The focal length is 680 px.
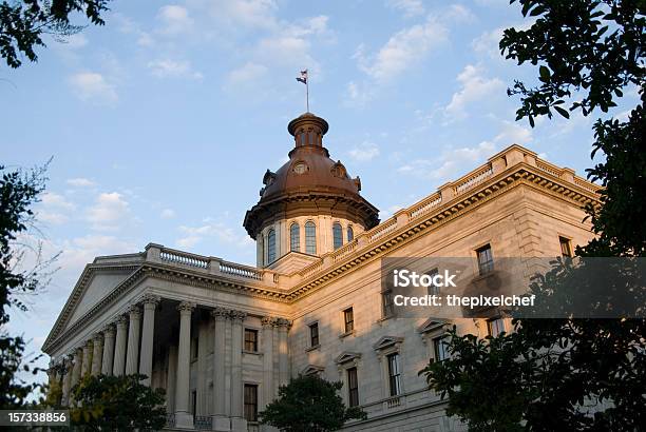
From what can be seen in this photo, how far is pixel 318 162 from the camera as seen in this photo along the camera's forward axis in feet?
172

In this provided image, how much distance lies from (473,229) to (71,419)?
23.4m

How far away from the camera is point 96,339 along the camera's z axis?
42406mm

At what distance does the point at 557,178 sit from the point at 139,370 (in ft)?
73.9

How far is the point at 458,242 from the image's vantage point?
3102 centimetres

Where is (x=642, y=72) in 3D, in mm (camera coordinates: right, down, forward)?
(5373, -2425, 11391)

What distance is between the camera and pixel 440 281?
3144 cm

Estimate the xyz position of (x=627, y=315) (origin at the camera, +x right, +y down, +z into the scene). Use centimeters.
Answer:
(616, 202, 1370)

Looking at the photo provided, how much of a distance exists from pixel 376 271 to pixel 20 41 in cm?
2678

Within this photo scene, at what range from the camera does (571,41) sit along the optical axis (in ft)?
38.6

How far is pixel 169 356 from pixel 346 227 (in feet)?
51.4

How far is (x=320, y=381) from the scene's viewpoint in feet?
91.2

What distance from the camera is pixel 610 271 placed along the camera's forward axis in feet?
46.5

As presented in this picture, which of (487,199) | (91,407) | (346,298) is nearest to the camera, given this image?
(91,407)

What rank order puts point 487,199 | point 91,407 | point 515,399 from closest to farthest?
point 91,407, point 515,399, point 487,199

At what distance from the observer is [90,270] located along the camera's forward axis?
4422cm

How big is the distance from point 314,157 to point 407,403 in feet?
86.1

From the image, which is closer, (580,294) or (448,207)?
(580,294)

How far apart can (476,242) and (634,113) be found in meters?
18.1

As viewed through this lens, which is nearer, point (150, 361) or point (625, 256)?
point (625, 256)

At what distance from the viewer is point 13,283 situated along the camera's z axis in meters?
9.73

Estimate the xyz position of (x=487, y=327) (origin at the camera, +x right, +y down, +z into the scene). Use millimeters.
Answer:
(6900, 4681, 28453)

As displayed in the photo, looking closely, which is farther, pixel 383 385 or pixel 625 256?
pixel 383 385
